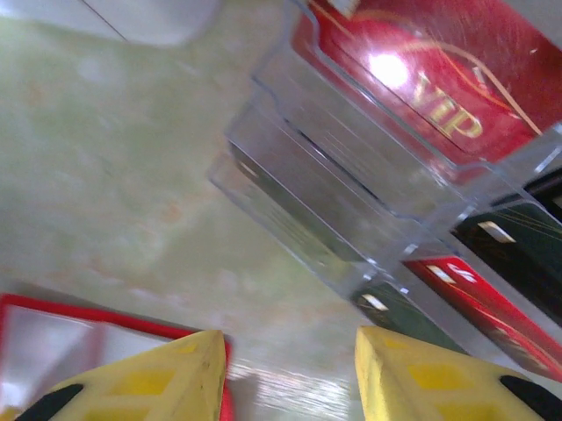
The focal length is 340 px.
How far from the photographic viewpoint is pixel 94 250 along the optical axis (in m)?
0.23

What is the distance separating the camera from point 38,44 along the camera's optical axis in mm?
225

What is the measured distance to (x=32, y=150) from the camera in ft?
0.75

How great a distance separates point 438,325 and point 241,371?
0.406 ft

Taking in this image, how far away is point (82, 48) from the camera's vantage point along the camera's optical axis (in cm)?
22.2

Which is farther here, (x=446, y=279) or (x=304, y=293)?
(x=304, y=293)

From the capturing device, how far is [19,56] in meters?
0.23

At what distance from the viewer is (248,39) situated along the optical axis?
0.695ft

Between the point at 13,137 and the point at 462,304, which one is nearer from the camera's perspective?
the point at 462,304

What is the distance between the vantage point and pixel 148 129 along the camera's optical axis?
0.720 feet

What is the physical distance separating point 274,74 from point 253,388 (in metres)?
0.20

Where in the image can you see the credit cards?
[413, 79]

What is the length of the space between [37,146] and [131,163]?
6.8 centimetres

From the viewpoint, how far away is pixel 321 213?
0.21 meters

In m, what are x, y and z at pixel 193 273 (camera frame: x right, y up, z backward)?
(-0.058, -0.040, -0.219)

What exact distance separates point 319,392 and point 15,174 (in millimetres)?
247

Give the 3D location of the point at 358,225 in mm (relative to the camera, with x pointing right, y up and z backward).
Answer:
(46, -9, -208)
